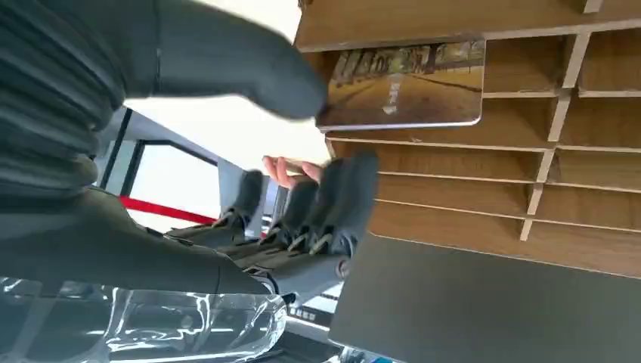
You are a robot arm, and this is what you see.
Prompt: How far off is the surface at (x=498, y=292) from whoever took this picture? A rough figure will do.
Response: The camera is separated from the surface at (x=498, y=292) by 27 cm.

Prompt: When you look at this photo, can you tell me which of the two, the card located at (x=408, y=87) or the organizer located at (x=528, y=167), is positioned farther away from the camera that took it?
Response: Between the card located at (x=408, y=87) and the organizer located at (x=528, y=167), the greater distance from the camera belongs to the organizer.

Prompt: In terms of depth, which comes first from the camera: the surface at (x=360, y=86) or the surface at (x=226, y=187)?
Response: Looking at the surface at (x=360, y=86) and the surface at (x=226, y=187), what sits nearer the lens is the surface at (x=360, y=86).

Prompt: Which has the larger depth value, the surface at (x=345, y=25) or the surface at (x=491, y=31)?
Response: Of the surface at (x=345, y=25) and the surface at (x=491, y=31), the more remote from the camera is the surface at (x=345, y=25).

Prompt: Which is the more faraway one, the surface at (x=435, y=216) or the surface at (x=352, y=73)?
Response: Looking at the surface at (x=435, y=216) and the surface at (x=352, y=73), the one further back is the surface at (x=435, y=216).

